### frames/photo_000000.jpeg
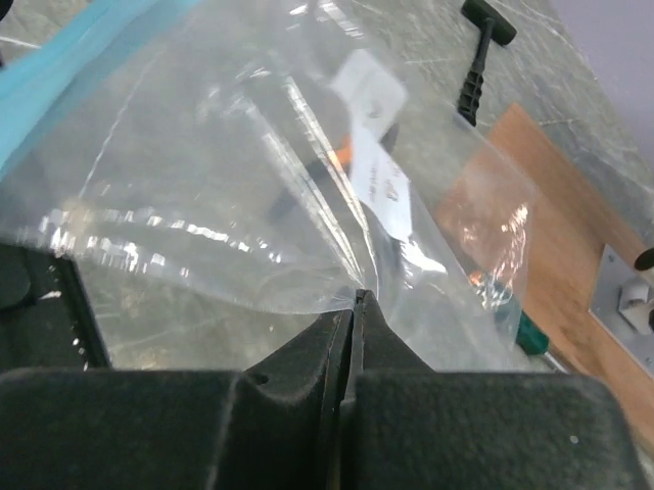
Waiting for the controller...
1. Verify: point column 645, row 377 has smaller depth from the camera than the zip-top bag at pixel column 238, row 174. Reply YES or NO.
NO
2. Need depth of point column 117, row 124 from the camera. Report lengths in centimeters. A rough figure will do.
Depth: 26 cm.
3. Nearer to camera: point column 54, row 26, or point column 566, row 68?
Point column 54, row 26 is nearer.
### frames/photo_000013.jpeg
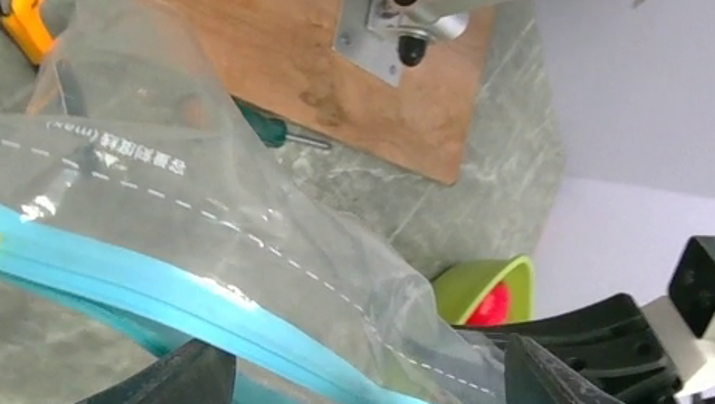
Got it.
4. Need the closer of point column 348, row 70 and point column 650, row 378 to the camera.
Should be point column 650, row 378.
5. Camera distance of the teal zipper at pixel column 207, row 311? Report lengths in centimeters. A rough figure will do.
Estimated at 13 cm.
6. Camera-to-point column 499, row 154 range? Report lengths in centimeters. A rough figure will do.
Close to 85 cm.
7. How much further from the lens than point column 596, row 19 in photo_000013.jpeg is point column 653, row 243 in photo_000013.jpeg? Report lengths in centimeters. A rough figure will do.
Something like 17 cm.
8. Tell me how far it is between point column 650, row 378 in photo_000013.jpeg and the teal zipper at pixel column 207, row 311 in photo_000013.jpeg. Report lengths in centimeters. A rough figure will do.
Just about 25 cm.
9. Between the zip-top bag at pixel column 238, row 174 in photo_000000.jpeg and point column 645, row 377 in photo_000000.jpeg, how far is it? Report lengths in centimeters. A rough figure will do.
approx 40 cm
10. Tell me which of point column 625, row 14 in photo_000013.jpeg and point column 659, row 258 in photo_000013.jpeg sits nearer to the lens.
Point column 625, row 14 in photo_000013.jpeg.
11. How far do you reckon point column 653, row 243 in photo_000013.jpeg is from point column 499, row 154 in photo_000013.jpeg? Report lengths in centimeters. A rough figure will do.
Roughly 33 cm.
